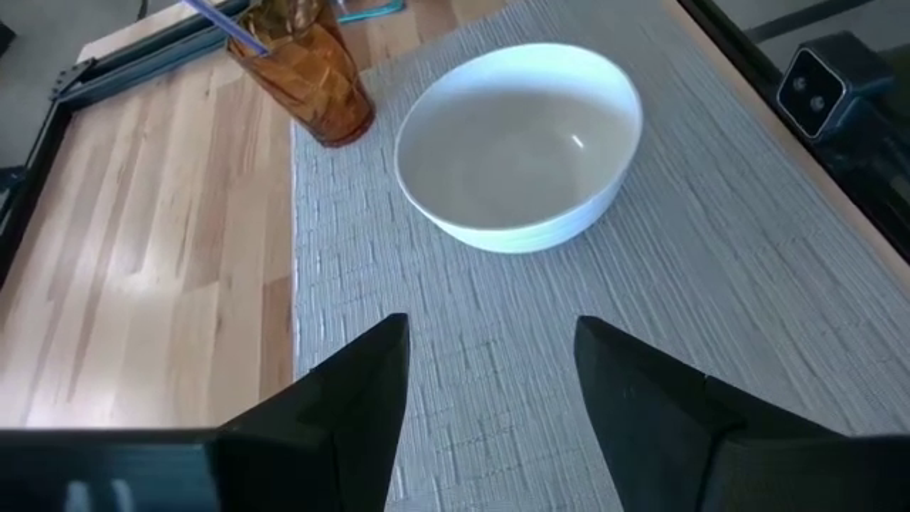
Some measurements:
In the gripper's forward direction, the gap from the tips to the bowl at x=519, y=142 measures 271 mm.
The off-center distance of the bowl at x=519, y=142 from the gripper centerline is 36 mm to the right.
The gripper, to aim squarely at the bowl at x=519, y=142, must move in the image up.
